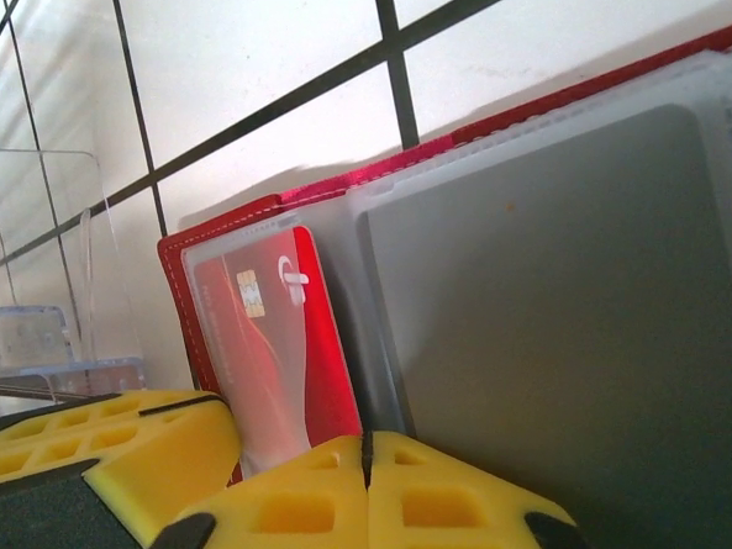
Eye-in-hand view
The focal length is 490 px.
Query: Depth check: which is nearer the camera, the dark grey card at x=556, y=352 or the holder at x=37, y=290?
Result: The dark grey card
Query: Depth check: which is nearer the camera, the spot at pixel x=138, y=90 or the spot at pixel x=512, y=202?
Result: The spot at pixel x=512, y=202
Query: Depth check: which is nearer the camera, the spot at pixel x=95, y=214 or the spot at pixel x=62, y=384?
Result: The spot at pixel x=62, y=384
Query: Depth check: which is nearer the camera, the spot at pixel x=290, y=502 or the spot at pixel x=48, y=299?
Result: The spot at pixel x=290, y=502
